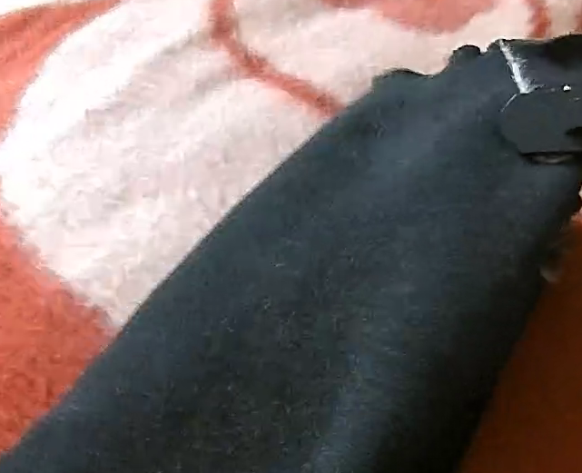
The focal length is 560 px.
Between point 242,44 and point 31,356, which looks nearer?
point 31,356

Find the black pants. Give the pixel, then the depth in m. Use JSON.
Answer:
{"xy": [260, 338], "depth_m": 0.149}

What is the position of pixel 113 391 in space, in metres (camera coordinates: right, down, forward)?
(-0.051, 0.042, 0.148)

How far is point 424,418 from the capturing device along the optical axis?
0.423ft

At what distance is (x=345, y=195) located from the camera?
7.02 inches

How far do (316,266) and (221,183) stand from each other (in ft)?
0.307

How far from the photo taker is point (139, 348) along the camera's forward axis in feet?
0.506

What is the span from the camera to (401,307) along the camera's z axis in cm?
14.2

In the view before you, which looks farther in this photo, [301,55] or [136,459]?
[301,55]

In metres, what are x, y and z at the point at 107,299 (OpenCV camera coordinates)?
(-0.070, 0.022, 0.207)

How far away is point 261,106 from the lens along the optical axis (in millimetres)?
274

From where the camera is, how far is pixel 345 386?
0.441 feet

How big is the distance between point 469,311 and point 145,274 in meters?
0.126

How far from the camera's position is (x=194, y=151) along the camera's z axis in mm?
257

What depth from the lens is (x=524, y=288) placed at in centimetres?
14.9

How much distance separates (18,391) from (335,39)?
0.246m

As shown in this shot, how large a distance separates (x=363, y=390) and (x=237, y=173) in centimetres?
13.5

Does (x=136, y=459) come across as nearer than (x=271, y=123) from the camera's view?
Yes
